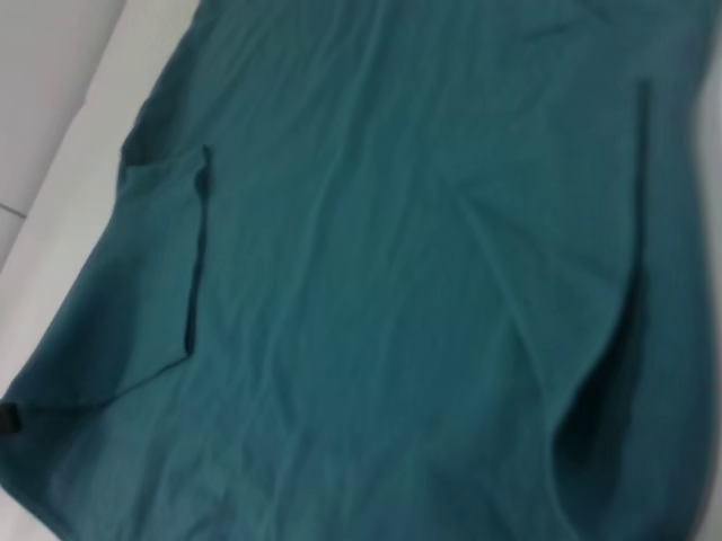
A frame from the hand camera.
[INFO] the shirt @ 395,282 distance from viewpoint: 31.6 cm
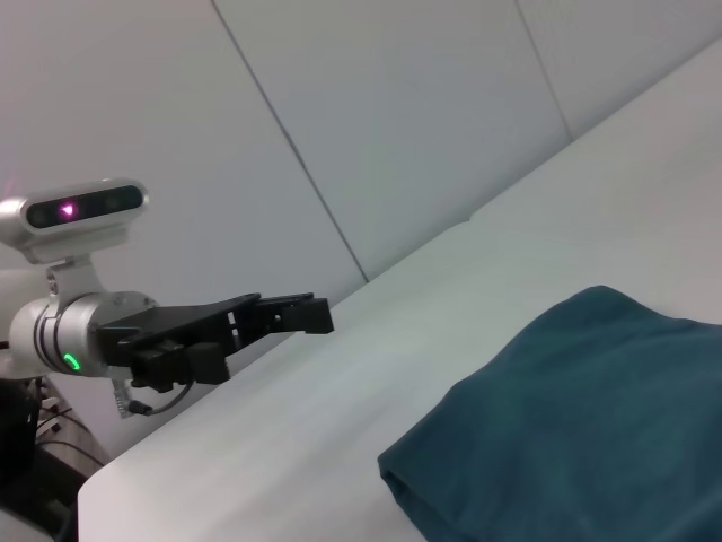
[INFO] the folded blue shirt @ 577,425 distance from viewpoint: 45.5 cm
